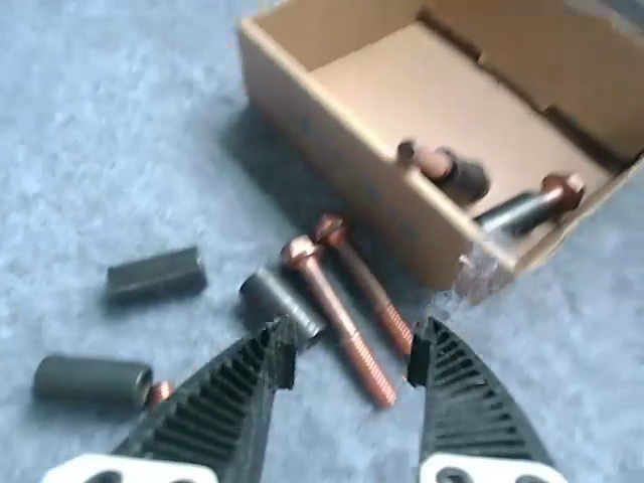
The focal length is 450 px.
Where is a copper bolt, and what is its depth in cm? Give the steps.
Location: (300, 256)
Edges: (293, 241), (396, 396)
Apparent size = sqrt((396 - 293)^2 + (396 - 241)^2) = 186 px
Real size: about 7.1 cm
Depth = focal length * real size / apparent size = 450 * 7.1 / 186 = 17.2 cm
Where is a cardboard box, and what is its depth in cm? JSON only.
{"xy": [526, 86], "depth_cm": 25.0}
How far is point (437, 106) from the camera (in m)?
0.245
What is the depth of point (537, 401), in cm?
17.6
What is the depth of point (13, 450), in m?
0.152
